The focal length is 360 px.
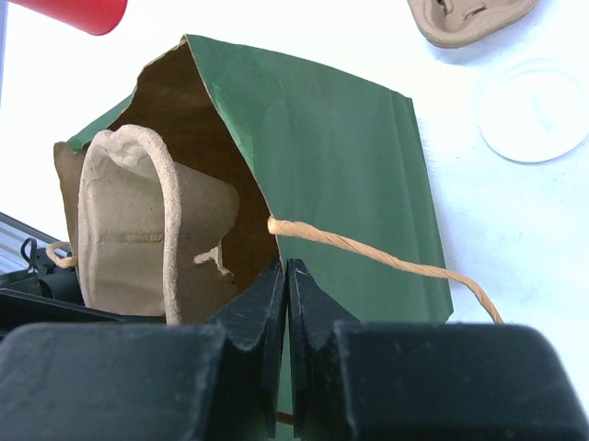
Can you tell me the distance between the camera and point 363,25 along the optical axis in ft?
1.274

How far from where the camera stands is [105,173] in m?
0.176

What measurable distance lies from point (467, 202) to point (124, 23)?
0.504 meters

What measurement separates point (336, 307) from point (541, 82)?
1.197 ft

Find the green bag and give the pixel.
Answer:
[340, 165]

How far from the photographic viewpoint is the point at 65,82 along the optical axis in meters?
0.551

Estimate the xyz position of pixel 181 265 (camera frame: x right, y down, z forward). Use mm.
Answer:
(-41, 18, 135)

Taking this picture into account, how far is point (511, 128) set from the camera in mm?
350

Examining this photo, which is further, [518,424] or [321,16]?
[321,16]

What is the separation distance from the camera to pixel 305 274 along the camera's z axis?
0.119 meters

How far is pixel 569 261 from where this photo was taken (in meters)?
0.348

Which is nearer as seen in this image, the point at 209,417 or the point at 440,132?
the point at 209,417

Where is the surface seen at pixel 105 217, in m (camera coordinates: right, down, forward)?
(-0.094, -0.001, 0.182)

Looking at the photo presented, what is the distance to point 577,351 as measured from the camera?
0.354 m

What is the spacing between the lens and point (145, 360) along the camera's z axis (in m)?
0.031

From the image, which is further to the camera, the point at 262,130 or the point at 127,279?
the point at 127,279

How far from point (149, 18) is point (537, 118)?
0.482 m

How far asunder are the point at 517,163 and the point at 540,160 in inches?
0.75
